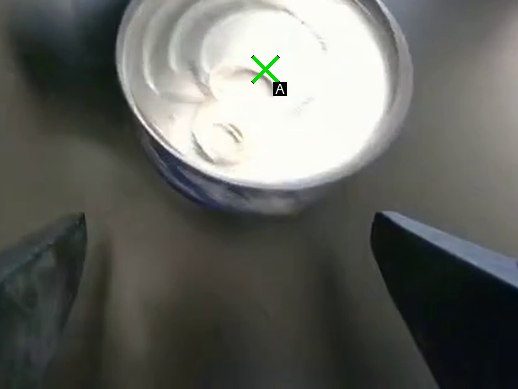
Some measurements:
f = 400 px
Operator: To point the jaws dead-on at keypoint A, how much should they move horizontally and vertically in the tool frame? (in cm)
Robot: right 0.7 centimeters and up 4.2 centimeters
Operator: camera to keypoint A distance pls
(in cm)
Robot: ~10.6 centimeters
